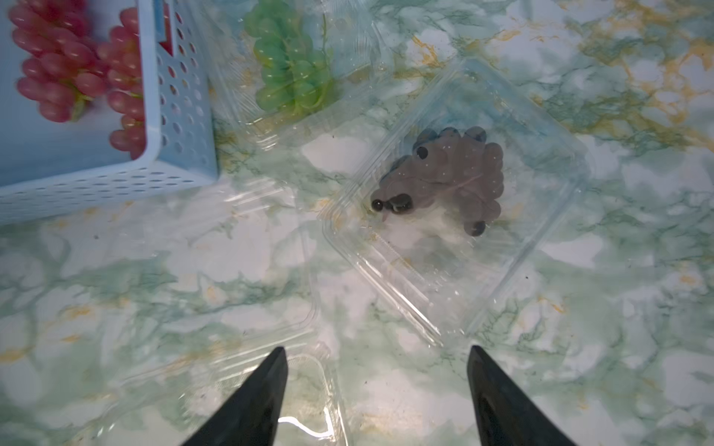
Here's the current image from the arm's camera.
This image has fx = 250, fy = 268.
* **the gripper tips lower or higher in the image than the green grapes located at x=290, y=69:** lower
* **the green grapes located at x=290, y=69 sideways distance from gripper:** left 2.9 in
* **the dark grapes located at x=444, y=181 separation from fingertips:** 5.5 in
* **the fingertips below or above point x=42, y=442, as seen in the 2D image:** above
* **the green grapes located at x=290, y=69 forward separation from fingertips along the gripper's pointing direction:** 7.6 in
